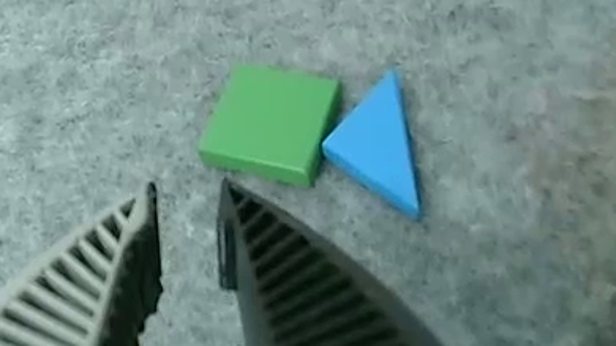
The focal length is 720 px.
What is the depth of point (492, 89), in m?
0.204
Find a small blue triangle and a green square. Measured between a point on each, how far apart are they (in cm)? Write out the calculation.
Small blue triangle: at (378, 144), depth: about 18.6 cm
Green square: at (269, 124), depth: about 19.3 cm
Gap across the image: about 2.8 cm
Depth gap = 19.3 - 18.6 = 0.7 cm
Total distance = sqrt(gap across the image^2 + depth gap^2) = sqrt(2.8^2 + 0.7^2) = 2.9 cm
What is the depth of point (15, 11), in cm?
24.2
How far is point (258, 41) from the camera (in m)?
0.223
